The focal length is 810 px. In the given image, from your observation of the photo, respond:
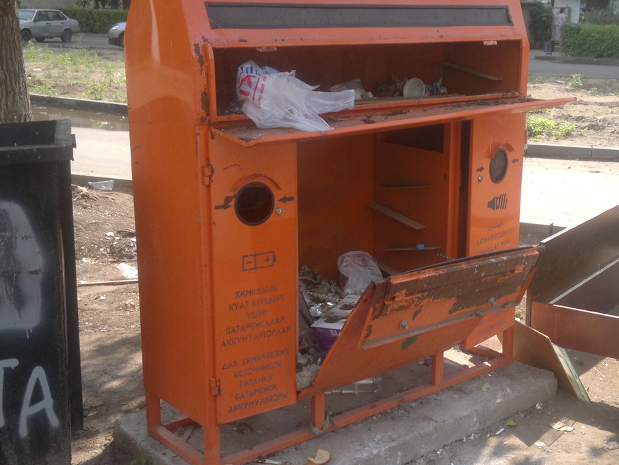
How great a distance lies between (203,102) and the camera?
2.90 meters

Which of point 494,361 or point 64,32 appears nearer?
point 494,361

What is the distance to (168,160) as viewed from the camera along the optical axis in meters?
3.15

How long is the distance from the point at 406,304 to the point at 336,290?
1305 millimetres

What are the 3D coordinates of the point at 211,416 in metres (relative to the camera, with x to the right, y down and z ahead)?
(-0.37, 0.71, 3.17)

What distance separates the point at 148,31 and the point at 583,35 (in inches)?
1134

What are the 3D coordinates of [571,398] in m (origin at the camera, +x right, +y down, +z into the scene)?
(1.41, 0.90, 4.24)

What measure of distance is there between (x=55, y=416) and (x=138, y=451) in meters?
0.44

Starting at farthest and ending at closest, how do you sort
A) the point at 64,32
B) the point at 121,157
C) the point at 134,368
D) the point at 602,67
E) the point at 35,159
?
the point at 64,32 → the point at 602,67 → the point at 121,157 → the point at 134,368 → the point at 35,159

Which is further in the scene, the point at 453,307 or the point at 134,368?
the point at 134,368

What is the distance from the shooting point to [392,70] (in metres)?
4.52

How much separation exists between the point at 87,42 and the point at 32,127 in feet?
101

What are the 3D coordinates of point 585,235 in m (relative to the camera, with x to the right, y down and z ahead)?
(1.70, 0.02, 4.84)

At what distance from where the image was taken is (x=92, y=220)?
742cm

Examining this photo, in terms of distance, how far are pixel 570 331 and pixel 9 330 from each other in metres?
2.71

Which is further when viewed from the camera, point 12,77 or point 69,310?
point 12,77

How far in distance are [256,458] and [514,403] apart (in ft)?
4.70

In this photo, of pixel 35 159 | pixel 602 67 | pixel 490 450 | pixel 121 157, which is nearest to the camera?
pixel 35 159

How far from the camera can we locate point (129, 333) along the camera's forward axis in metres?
5.28

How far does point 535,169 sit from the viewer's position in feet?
34.9

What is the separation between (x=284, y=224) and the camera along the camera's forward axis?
3.17 metres

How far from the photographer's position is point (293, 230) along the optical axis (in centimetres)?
321

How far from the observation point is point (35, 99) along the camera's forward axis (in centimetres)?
1592
